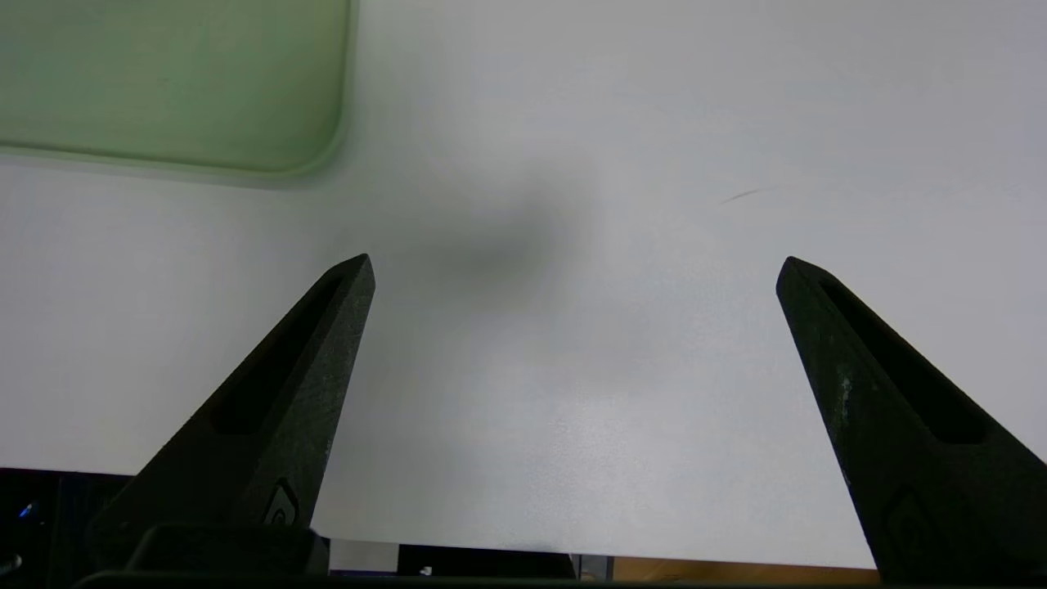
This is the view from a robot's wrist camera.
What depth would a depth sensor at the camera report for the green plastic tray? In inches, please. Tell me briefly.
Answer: The range from the camera to the green plastic tray is 9.9 inches.
